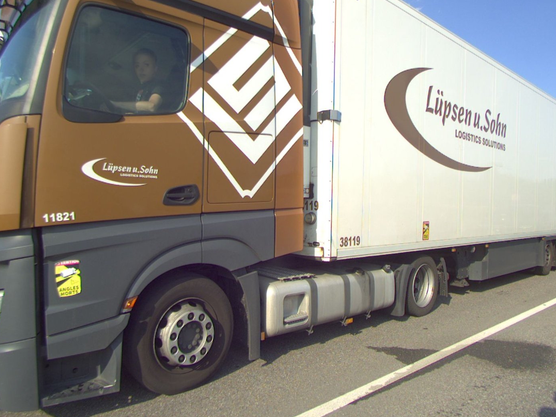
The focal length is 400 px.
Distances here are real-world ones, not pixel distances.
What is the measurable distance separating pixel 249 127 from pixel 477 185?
15.3 feet

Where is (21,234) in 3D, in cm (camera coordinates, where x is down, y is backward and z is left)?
(16, -244, 161)

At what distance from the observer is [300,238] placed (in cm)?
422

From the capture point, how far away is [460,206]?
6.11m

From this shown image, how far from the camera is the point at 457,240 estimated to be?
6.12 meters

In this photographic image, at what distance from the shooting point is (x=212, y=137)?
10.7ft

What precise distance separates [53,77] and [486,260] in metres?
7.00

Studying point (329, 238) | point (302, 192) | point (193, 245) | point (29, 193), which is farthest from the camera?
point (329, 238)

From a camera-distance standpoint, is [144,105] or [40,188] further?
[144,105]

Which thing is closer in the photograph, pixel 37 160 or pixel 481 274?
pixel 37 160

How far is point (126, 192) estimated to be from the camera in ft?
9.24

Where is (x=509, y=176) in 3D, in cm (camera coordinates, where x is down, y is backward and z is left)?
(-55, -740, -423)

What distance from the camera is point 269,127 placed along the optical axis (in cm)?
368

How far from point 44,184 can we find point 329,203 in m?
2.67

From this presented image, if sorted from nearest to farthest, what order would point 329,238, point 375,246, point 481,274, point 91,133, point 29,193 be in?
point 29,193, point 91,133, point 329,238, point 375,246, point 481,274

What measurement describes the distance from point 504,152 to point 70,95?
715 cm

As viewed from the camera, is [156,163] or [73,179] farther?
[156,163]

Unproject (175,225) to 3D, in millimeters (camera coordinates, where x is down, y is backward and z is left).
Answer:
(123, -3016, 781)

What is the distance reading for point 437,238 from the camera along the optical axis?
565 cm

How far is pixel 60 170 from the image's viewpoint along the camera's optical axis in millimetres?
2549

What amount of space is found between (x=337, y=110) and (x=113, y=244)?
2.60m

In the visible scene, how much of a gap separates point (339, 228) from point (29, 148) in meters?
2.94

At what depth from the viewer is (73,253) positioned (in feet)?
8.32
